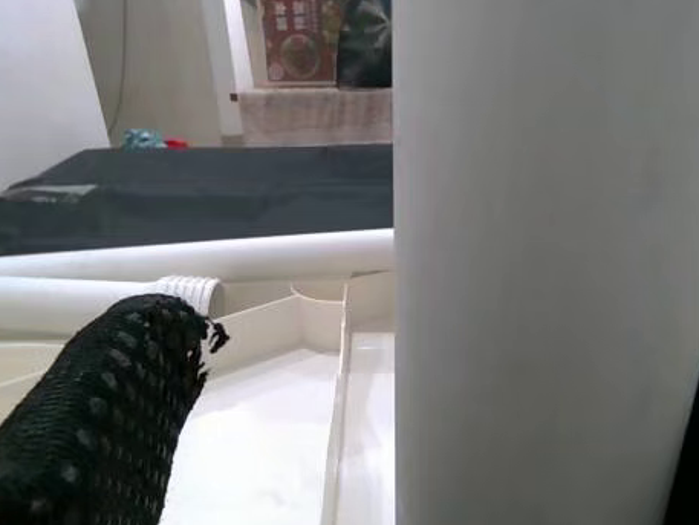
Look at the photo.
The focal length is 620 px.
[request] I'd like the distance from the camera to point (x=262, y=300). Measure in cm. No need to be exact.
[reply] 38 centimetres.
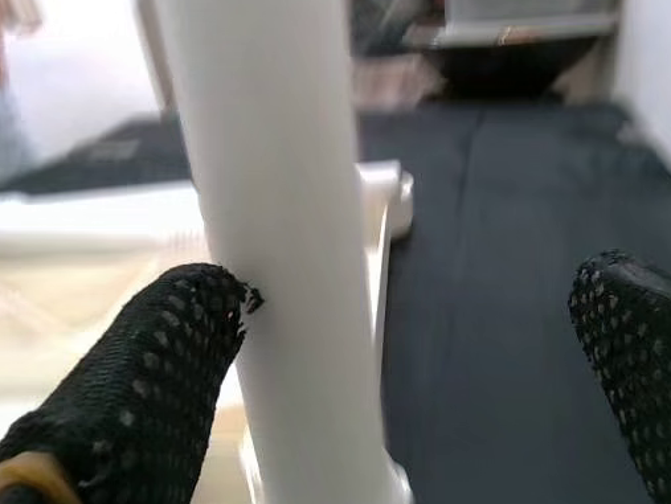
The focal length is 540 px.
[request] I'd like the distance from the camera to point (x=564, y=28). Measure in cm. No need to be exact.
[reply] 80 centimetres.
